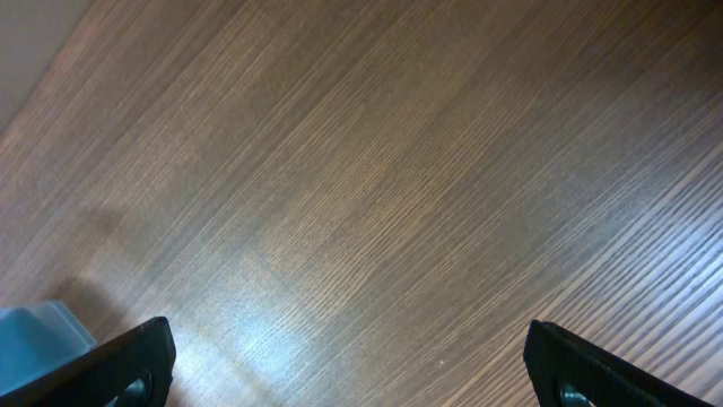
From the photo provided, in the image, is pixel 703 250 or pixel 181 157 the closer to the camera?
pixel 703 250

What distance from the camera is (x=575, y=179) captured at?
291mm

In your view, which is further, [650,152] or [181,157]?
[181,157]

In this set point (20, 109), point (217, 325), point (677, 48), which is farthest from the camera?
point (20, 109)

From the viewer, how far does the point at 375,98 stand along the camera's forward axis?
0.316 metres

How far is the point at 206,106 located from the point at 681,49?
395 mm

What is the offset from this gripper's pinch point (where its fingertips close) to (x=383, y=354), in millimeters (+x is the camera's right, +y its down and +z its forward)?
(22, 99, 225)

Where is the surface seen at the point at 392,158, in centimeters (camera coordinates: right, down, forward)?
(2.9, -3.7, 31.4)

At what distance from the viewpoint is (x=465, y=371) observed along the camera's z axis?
0.309 meters

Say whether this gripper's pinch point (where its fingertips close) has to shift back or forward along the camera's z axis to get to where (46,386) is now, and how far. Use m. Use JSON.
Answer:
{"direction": "back", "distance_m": 0.035}

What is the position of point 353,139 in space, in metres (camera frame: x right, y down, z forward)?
(-0.005, -0.054, 0.320)

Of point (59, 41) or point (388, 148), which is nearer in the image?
point (388, 148)

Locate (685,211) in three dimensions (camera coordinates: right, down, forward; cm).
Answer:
(25.1, 0.8, 27.8)

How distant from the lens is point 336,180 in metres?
0.323

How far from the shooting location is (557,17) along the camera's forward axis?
0.290 meters

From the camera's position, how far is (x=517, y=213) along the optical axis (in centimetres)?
29.9

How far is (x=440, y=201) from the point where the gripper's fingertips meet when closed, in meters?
0.228

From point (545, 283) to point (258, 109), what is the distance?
11.36 inches

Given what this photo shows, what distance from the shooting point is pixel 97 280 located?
14.44 inches

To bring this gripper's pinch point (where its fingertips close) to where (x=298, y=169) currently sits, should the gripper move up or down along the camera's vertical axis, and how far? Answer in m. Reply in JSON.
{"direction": "up", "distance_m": 0.064}

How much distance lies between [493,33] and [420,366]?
0.286 m

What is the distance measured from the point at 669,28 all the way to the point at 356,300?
0.327m

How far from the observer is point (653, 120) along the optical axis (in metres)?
0.280

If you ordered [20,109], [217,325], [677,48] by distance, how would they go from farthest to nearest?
1. [20,109]
2. [217,325]
3. [677,48]

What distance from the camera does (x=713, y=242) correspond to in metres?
0.276

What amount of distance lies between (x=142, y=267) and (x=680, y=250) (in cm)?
46.7

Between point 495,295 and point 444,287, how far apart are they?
42mm
